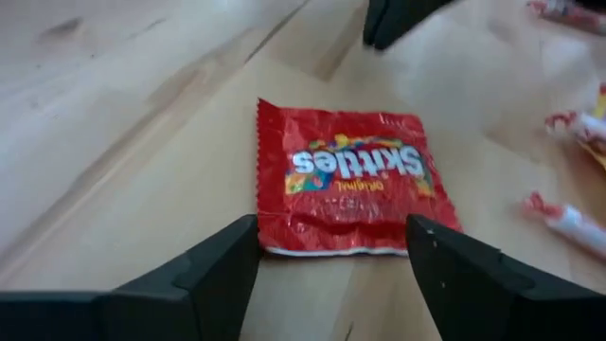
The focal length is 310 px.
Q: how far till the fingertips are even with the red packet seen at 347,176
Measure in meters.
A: 0.016 meters ahead.
